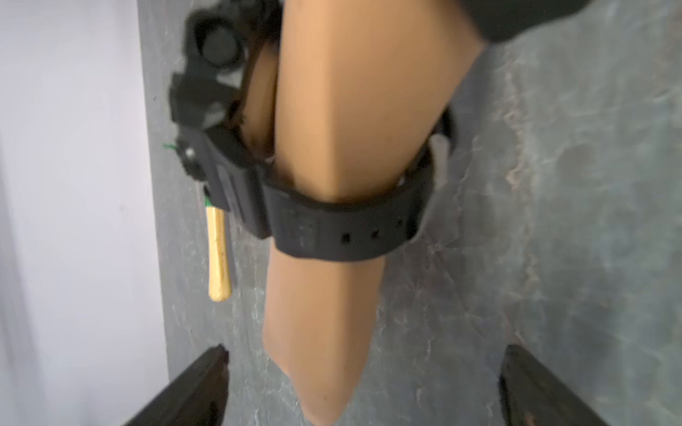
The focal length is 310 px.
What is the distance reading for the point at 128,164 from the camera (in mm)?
513

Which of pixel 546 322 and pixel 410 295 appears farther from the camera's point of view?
pixel 410 295

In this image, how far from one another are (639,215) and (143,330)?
710 mm

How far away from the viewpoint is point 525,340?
14.1cm

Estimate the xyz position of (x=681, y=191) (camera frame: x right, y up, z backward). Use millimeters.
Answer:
(110, 6, -94)

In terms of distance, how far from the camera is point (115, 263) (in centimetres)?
54.6

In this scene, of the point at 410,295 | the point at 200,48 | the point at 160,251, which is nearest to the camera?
the point at 200,48

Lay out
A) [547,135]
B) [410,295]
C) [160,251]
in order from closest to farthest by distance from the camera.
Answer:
[547,135] → [410,295] → [160,251]

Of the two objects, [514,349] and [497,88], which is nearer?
[514,349]

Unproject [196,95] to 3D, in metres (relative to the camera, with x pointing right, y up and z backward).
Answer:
(-0.030, 0.024, -0.066)

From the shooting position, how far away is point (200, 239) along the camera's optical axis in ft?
1.331

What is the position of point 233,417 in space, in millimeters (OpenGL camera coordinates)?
(-133, -239, -424)

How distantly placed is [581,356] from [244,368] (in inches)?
13.35

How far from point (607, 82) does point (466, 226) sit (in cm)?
7.6

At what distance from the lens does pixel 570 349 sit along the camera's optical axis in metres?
0.128

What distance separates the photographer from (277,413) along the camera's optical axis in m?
0.335

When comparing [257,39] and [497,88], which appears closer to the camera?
[257,39]

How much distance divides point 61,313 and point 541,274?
655 millimetres

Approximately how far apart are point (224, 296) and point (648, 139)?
0.333 meters

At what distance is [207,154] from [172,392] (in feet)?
0.174

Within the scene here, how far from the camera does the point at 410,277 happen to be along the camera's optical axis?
18.1 centimetres

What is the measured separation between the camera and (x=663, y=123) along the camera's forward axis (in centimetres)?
9.4

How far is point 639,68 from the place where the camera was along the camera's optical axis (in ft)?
0.310
